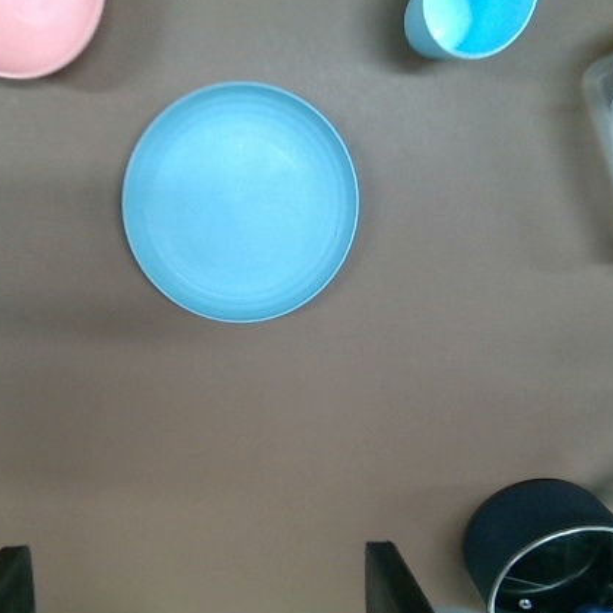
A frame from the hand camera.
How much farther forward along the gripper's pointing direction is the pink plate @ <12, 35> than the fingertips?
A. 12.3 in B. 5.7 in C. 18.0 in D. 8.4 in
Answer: A
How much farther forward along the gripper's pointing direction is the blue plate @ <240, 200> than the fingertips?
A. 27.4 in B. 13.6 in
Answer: B
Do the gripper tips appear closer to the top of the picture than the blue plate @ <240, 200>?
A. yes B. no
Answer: B
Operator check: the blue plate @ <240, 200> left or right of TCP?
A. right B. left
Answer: A
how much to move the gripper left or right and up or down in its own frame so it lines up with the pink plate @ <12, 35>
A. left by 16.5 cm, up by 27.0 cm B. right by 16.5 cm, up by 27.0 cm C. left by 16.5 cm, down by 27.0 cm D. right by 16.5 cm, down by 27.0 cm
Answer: A
